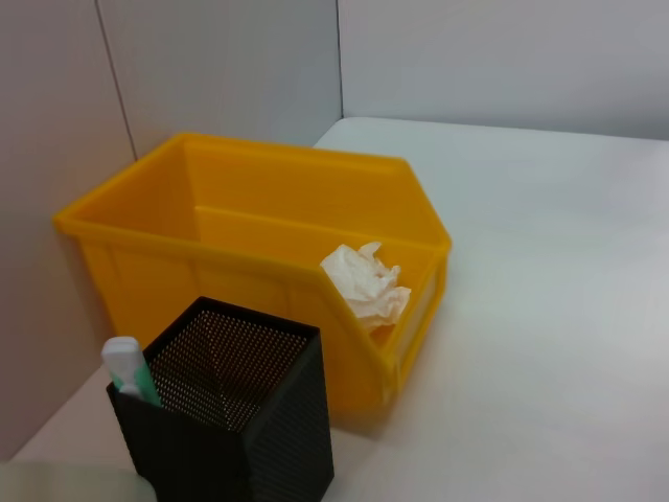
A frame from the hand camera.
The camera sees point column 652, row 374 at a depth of 412 millimetres.
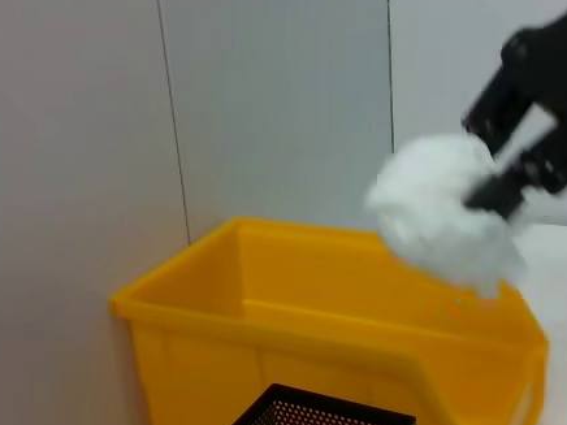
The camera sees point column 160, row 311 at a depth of 433 millimetres.
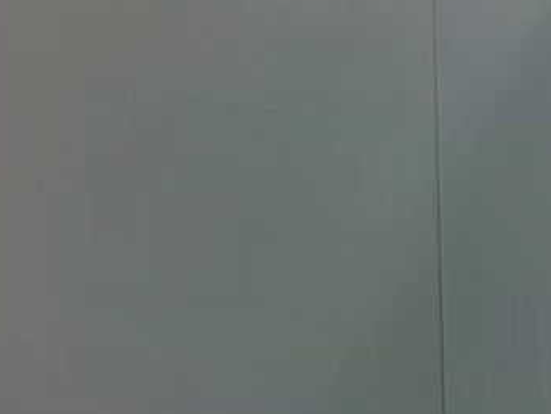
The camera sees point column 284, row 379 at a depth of 442 millimetres.
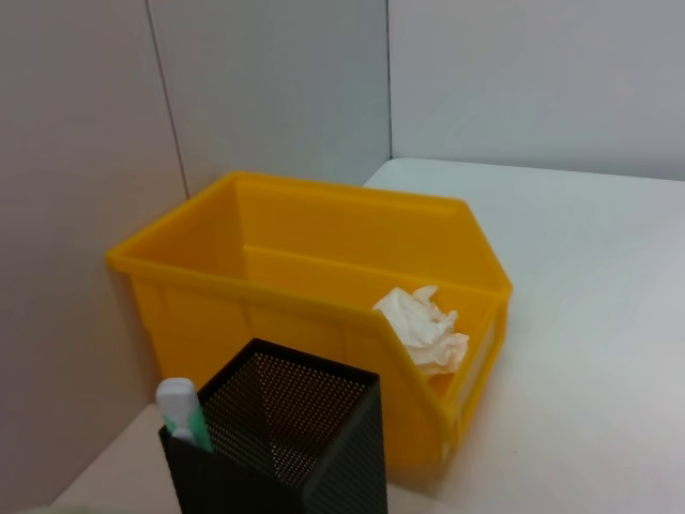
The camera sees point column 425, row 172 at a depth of 782 millimetres.
